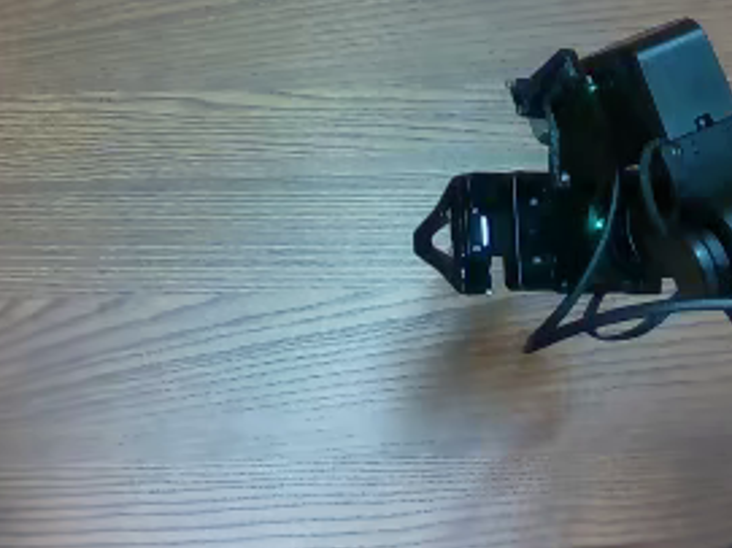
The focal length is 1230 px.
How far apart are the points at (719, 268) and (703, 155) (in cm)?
7.0
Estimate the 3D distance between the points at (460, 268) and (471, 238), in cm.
1.9
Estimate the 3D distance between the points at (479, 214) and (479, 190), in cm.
1.3
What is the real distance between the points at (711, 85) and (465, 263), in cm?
16.9
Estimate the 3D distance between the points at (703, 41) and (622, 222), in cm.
10.6
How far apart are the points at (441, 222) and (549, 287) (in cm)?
7.5
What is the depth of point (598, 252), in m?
0.64
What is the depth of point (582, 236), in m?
0.65
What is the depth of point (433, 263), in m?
0.72
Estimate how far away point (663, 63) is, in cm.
57.3
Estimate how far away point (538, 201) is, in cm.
67.2
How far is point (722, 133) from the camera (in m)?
0.58
